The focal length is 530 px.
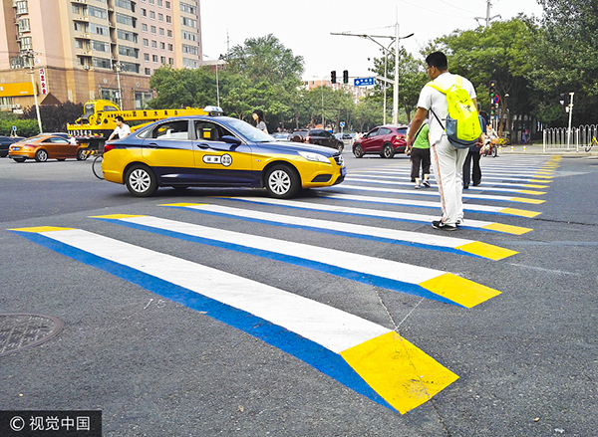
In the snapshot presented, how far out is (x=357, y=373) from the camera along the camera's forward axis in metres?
2.96

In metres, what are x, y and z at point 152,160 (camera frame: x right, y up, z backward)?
(-2.91, 1.15, -10.55)

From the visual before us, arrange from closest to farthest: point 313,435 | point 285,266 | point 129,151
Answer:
point 313,435
point 285,266
point 129,151

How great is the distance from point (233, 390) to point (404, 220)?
535cm

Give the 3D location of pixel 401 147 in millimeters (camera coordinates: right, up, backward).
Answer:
(5097, 3530, -26375)

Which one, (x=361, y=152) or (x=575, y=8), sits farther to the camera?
(x=575, y=8)

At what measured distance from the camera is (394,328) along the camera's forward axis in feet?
11.8

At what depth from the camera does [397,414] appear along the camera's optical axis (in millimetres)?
2539

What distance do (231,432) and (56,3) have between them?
8011 cm

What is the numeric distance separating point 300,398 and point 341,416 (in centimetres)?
25

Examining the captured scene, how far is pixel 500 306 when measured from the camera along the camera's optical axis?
4023 millimetres

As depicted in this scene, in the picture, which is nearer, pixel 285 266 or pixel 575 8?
pixel 285 266

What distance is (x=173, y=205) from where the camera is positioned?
9430 mm

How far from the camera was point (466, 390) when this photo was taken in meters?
2.76

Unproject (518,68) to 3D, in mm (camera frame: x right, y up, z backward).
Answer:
(17343, 11876, -41719)

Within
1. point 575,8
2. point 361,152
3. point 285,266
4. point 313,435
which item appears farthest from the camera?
point 575,8

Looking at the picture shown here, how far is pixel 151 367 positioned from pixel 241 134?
7.74 m

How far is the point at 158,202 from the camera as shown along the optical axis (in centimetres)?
995

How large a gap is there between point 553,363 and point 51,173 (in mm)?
18027

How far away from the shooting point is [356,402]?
2645 millimetres

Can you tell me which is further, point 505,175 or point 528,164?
point 528,164

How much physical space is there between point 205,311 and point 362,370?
1409mm

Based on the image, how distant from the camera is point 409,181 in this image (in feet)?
44.5
